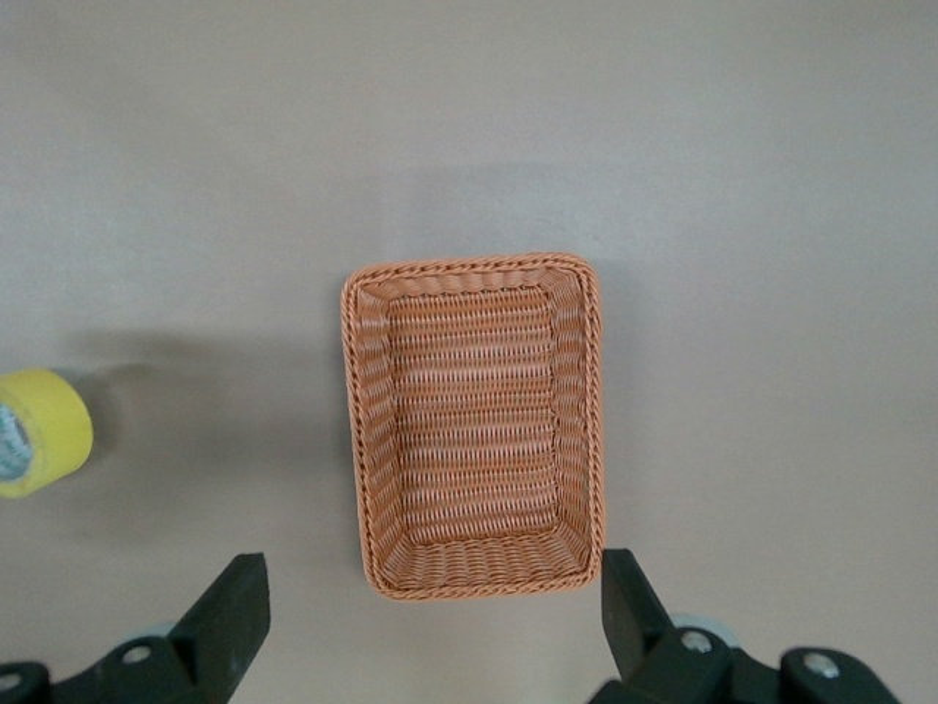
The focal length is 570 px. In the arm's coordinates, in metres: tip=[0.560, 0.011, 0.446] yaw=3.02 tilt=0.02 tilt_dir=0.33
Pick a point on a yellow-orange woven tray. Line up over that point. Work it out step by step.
Yellow-orange woven tray: at (474, 352)
Where the gripper would land: (464, 359)
Gap right in the image: about 0.010 m
Gap up in the image: about 0.006 m
Image right, in the arm's axes = (cos(yaw), sin(yaw)) = (cos(3.02), sin(3.02)) = (-0.993, 0.121)
Image up, in the arm's axes = (-sin(yaw), cos(yaw)) = (-0.121, -0.993)
Move = gap right * image right + gap up * image up = 0.010 * (-0.993, 0.121) + 0.006 * (-0.121, -0.993) = (-0.011, -0.005) m
New position = tip + move = (0.560, 0.011) + (-0.011, -0.005) = (0.549, 0.006) m
Length of the move = sqrt((-0.011)^2 + (-0.005)^2) = 0.012 m
Lined up to begin with (within 0.02 m)? 0.012 < 0.02, so yes
